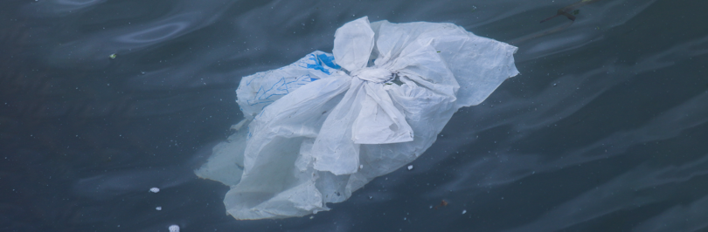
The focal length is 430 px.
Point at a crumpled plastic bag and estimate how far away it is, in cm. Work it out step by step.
Location: (350, 113)
Endpoints: (200, 176), (494, 40)
Size in pixels = √((494 − 200)² + (176 − 40)²) = 324 px
Real size ≈ 36.0 cm
Distance = focal length × real size / size in pixels = 430 × 36.0 / 324 = 47.8 cm
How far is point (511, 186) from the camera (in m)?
0.602
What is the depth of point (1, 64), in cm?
61.7
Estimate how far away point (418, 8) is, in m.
0.626
